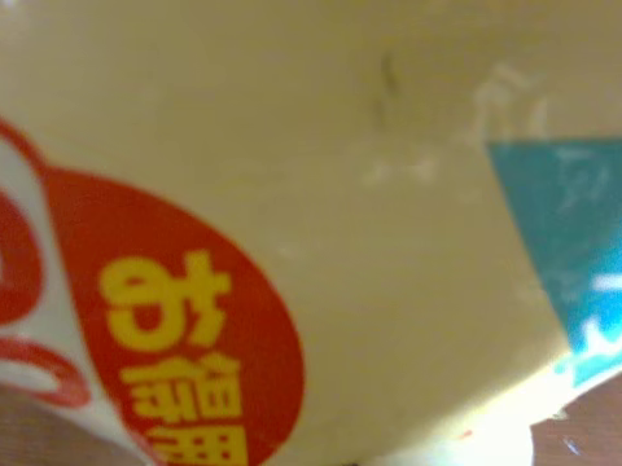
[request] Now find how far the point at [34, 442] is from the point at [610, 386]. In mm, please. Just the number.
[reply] 352
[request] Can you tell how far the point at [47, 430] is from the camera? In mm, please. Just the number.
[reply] 284
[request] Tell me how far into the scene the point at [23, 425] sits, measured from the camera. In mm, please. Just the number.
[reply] 291
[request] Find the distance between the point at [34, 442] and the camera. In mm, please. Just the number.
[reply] 284
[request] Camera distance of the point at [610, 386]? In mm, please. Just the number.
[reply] 201
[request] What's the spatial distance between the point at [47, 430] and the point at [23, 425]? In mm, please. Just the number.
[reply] 23
